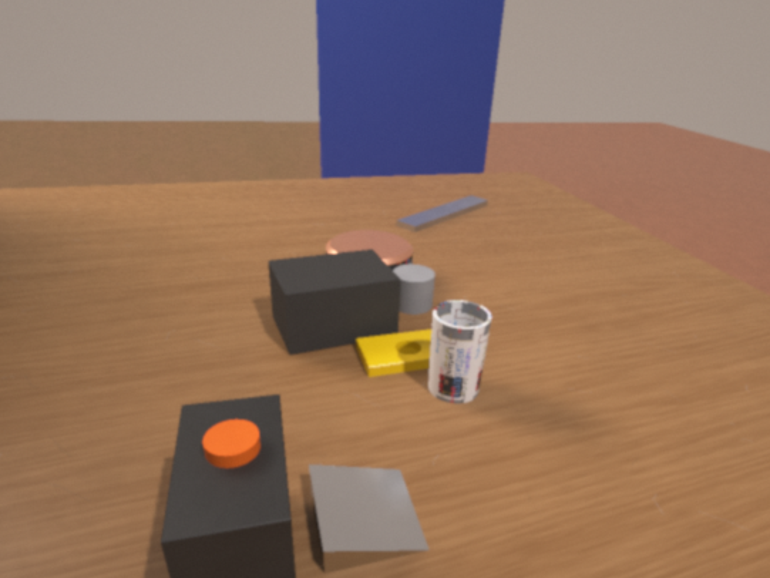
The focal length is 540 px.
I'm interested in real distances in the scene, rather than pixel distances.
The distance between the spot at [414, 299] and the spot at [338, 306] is 3.4 inches.
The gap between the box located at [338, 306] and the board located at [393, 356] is 0.2 inches.
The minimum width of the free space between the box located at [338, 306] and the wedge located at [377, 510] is 5.2 inches.
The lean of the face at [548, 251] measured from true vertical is 90°.
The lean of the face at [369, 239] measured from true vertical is 90°.
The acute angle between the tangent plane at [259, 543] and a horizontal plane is 90°.
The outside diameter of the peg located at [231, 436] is 0.9 inches.
